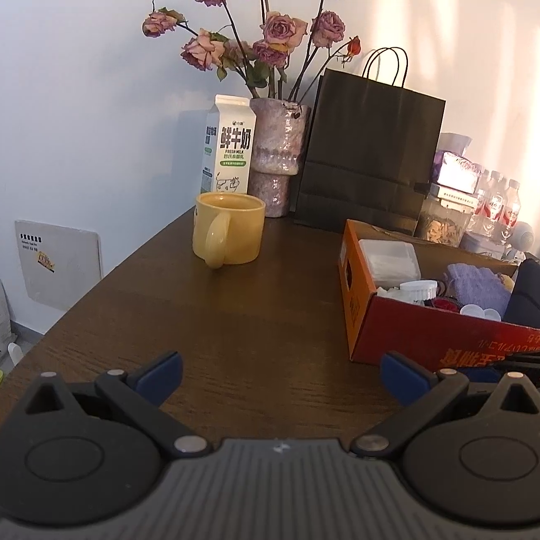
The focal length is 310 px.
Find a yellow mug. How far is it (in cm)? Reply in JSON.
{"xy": [227, 220], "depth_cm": 36.0}
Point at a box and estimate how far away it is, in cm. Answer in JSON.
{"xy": [438, 338], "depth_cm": 24.4}
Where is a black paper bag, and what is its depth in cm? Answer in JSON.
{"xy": [373, 133], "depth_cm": 54.4}
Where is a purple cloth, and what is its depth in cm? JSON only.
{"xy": [477, 285], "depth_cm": 33.7}
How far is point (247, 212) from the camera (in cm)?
38.1
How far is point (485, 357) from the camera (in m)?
0.250
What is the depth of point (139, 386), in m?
0.092
